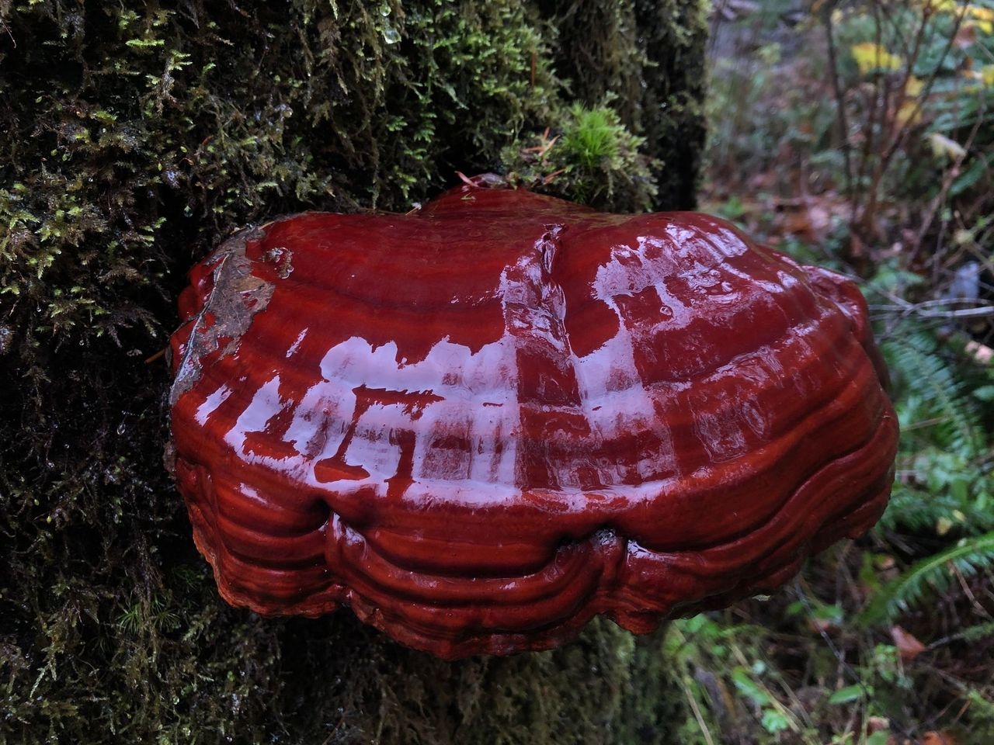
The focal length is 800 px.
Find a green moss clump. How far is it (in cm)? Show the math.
Location: (588, 163)
Opposite edges: (506, 149), (651, 174)
Apparent span = √((651 − 506)² + (174 − 149)²) = 147 px
Physical span ≈ 6.4 cm
Depth = focal length × physical span / apparent span = 800 × 6.4 / 147 = 34.8 cm
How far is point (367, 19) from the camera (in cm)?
29.5
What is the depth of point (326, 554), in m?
0.226
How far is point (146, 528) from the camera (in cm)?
28.8
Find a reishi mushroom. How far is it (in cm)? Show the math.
Location: (518, 418)
Opposite edges: (175, 418), (895, 423)
Apparent span = √((895 − 175)² + (423 − 418)²) = 720 px
Physical span ≈ 20.6 cm
Depth = focal length × physical span / apparent span = 800 × 20.6 / 720 = 22.9 cm
